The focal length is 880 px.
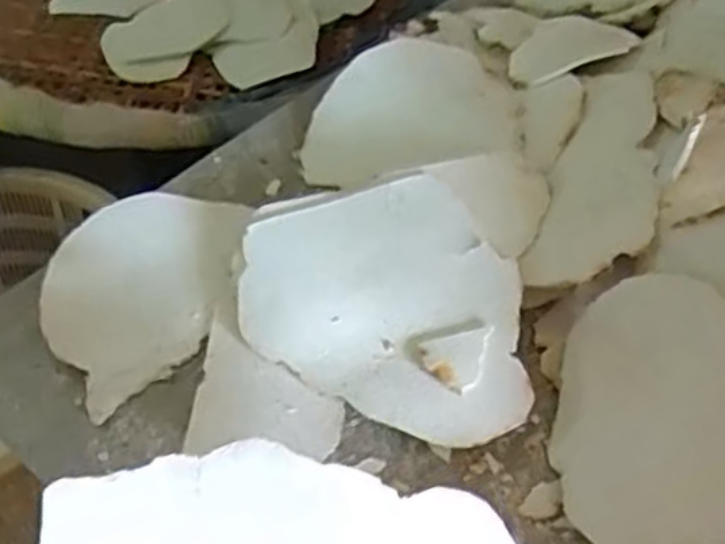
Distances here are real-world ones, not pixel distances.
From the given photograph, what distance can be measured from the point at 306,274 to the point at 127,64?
77.6 centimetres

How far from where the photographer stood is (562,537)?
0.41 m

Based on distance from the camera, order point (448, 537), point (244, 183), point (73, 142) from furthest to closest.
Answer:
point (73, 142) → point (244, 183) → point (448, 537)

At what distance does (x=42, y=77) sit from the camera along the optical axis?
1.16m

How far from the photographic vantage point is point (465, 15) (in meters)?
0.70

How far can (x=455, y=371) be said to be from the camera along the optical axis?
447 millimetres

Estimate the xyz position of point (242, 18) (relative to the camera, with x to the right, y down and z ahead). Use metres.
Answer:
(-0.158, -0.335, 1.160)

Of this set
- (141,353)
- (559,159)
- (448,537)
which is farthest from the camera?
(559,159)

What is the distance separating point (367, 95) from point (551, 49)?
0.13 meters

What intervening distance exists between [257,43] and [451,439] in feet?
2.71

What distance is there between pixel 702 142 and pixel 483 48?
0.21 meters

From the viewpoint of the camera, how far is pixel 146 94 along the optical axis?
111.2 centimetres

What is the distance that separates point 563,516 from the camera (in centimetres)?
41.9

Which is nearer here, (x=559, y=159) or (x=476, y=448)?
(x=476, y=448)

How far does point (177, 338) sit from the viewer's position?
0.49 m

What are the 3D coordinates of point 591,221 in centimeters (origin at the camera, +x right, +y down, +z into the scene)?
(12.4, -2.8, 48.3)

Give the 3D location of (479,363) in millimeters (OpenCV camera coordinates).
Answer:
(59, 46, 447)

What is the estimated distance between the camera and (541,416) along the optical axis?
0.46m

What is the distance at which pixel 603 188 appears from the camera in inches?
19.59

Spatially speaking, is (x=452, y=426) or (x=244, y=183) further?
(x=244, y=183)

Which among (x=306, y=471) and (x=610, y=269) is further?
(x=610, y=269)

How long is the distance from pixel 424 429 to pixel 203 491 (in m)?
0.15

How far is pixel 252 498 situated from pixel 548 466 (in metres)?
0.18
